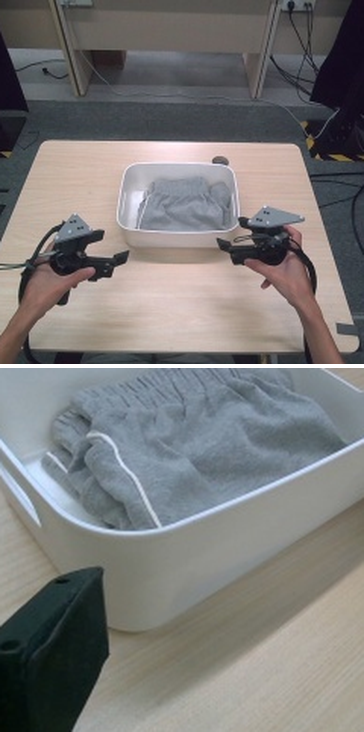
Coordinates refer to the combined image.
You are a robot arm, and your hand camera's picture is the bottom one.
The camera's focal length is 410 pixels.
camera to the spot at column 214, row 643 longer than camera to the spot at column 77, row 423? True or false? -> false
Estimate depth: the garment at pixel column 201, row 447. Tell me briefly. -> The garment at pixel column 201, row 447 sits 28.9 cm from the camera.
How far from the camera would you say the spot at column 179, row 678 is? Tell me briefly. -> The distance between the lens and the spot at column 179, row 678 is 21.9 cm.
